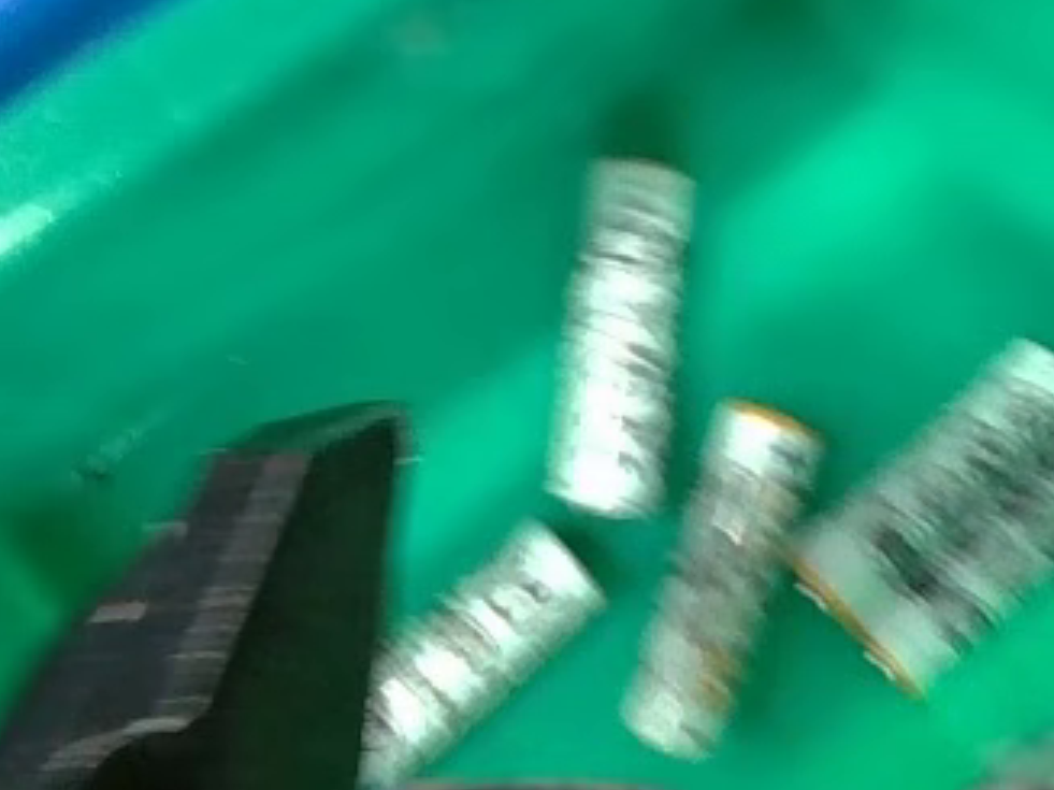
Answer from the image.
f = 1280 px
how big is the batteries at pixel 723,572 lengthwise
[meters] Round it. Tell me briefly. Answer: About 0.05 m, I think.
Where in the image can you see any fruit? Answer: I can't spot any fruit.
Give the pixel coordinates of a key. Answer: I don't see any key in this image.
